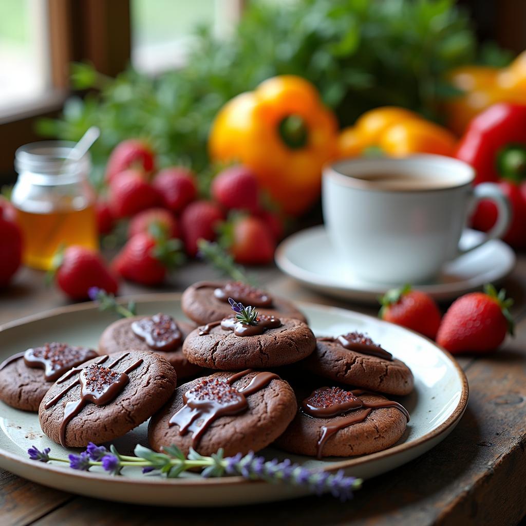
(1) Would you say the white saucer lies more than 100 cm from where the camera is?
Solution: no
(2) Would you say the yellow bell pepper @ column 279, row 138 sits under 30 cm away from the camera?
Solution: no
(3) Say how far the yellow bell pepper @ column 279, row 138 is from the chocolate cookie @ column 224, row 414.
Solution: 36 cm
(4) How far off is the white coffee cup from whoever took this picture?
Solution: 68 cm
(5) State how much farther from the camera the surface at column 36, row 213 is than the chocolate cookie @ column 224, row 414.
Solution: 24 cm
